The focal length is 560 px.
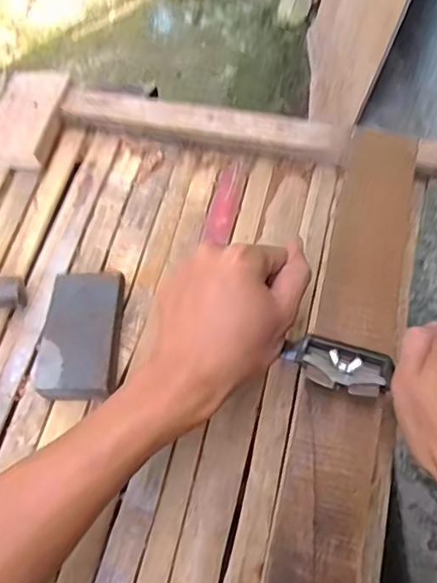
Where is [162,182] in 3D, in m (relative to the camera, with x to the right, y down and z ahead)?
(-0.047, -0.091, 0.475)

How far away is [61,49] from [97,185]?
31.56 inches

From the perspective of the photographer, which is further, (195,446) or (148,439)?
(195,446)

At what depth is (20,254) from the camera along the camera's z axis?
44.3cm

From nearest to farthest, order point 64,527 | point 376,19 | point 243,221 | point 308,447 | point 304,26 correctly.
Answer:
1. point 64,527
2. point 308,447
3. point 243,221
4. point 376,19
5. point 304,26

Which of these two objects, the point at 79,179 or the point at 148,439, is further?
the point at 79,179

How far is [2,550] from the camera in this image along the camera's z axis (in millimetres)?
242

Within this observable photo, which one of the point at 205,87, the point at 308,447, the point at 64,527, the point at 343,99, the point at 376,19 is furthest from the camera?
the point at 205,87

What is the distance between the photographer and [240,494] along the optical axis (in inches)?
13.93

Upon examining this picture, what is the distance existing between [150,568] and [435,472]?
18.1 centimetres

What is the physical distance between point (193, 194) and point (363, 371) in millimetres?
219

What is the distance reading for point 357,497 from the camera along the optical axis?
305 mm

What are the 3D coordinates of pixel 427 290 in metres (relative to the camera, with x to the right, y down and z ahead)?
(0.266, -0.001, 0.711)

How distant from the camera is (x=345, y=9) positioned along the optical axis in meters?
0.928

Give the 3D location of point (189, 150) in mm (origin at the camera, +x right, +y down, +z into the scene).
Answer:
(-25, -120, 486)

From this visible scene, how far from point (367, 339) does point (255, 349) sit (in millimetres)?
78

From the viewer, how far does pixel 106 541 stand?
13.51 inches

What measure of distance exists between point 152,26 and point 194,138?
81.5 cm

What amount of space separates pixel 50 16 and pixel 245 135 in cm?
92.3

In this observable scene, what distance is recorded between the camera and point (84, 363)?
369mm

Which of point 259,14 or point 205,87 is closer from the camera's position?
point 205,87

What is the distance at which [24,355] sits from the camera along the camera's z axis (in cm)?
40.3

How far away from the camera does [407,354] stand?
316mm
